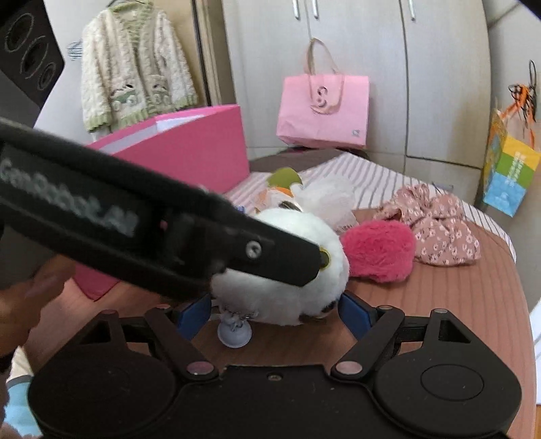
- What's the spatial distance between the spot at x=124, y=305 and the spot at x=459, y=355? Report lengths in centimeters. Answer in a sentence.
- My estimate is 22.2 centimeters.
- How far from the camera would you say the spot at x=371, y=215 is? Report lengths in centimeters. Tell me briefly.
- About 25.7 centimeters from the camera.
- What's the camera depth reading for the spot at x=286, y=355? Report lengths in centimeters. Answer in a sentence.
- I'd say 14.1 centimeters.
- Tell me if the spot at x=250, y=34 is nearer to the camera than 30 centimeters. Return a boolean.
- False
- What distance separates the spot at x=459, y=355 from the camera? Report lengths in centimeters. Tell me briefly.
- 5.3 centimeters or so.
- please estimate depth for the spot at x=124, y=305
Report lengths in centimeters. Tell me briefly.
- 18.1 centimeters or so.
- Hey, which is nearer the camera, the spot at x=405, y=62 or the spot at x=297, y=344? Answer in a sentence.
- The spot at x=297, y=344 is closest.
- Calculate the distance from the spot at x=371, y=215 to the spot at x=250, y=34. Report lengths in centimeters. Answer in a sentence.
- My estimate is 95.7 centimeters.
